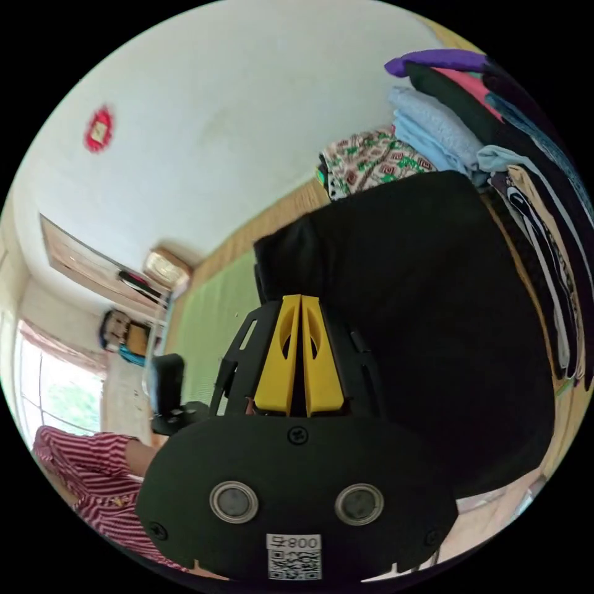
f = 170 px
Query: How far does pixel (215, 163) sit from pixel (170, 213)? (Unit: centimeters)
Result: Close to 46.1 cm.
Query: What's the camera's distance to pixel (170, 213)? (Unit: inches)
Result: Roughly 32.4 in.
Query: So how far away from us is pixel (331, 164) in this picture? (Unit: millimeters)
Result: 490 mm.
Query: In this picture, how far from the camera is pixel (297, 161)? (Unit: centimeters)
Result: Pixel (297, 161) sits about 65.7 cm away.
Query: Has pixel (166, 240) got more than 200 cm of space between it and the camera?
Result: no
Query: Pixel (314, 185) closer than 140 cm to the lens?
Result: yes
